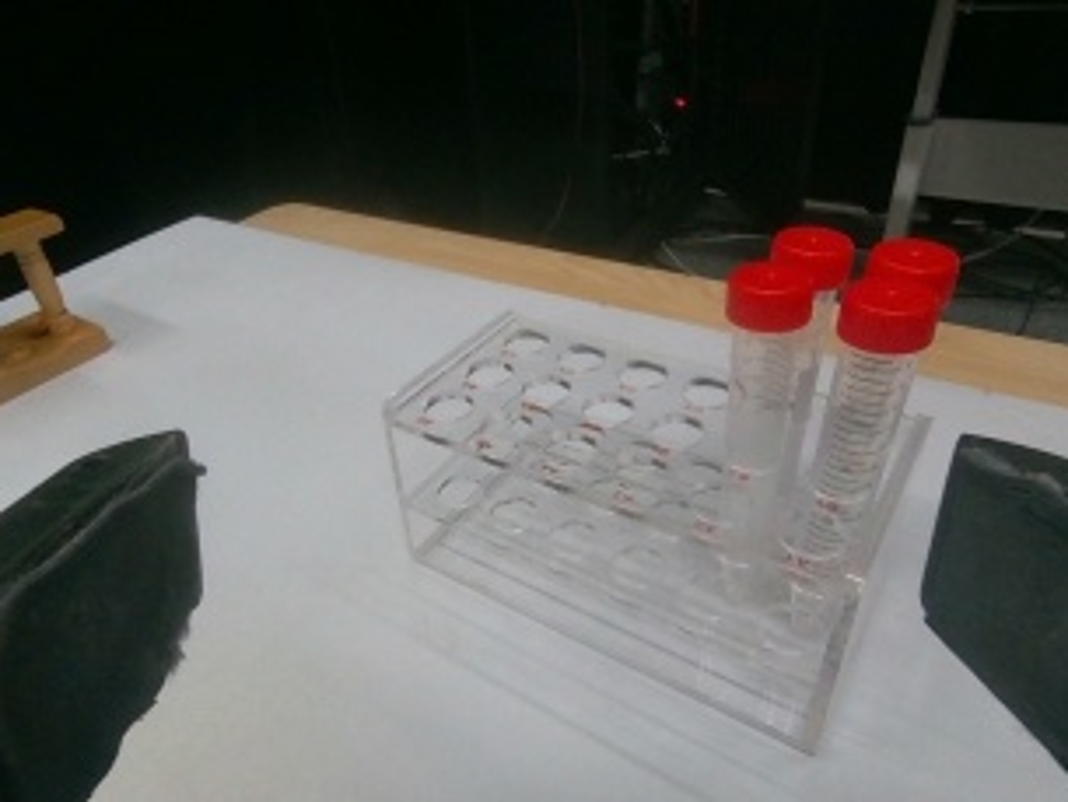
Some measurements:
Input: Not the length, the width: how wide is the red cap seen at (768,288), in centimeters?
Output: 1.9
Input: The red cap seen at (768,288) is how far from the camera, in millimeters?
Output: 185
